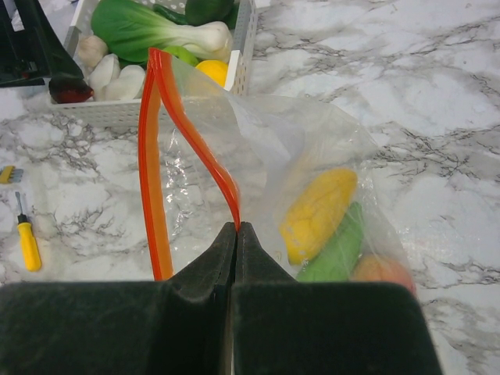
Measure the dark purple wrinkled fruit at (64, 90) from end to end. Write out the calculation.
True size: about 6.0 cm
Opposite edges: (49, 90), (92, 90)
Size in pixels = 92 - 49 = 43 px
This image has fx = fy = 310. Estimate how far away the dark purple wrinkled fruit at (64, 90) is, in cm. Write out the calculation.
Distance from the camera = focal length * true size / size in pixels = 310 * 6.0 / 43 = 43.3 cm
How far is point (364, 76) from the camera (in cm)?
40.2
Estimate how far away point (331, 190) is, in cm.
31.3
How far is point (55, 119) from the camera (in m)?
0.552
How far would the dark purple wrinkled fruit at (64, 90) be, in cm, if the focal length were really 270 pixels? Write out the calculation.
Distance from the camera = focal length * true size / size in pixels = 270 * 6.0 / 43 = 37.7 cm
